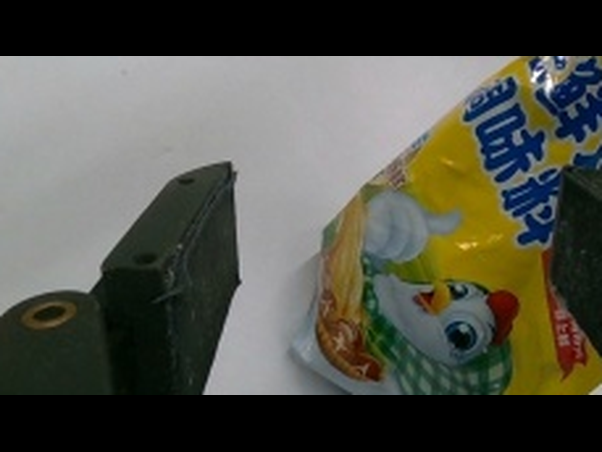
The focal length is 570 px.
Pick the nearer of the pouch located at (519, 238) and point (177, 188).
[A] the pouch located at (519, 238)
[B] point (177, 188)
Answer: [B]
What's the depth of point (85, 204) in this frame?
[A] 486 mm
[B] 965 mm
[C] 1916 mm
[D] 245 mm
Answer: [D]
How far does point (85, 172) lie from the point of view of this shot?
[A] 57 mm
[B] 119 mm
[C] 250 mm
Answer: [C]
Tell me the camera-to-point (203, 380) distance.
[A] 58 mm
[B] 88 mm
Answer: [B]
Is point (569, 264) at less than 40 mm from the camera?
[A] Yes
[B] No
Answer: [B]
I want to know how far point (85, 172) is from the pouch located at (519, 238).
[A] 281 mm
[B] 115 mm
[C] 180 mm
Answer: [C]
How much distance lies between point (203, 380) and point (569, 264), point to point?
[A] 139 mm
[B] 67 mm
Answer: [B]
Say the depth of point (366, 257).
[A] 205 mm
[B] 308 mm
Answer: [A]
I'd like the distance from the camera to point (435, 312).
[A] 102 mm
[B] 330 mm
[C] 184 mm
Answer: [C]
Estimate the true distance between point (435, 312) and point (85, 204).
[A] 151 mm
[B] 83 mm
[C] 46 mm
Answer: [A]
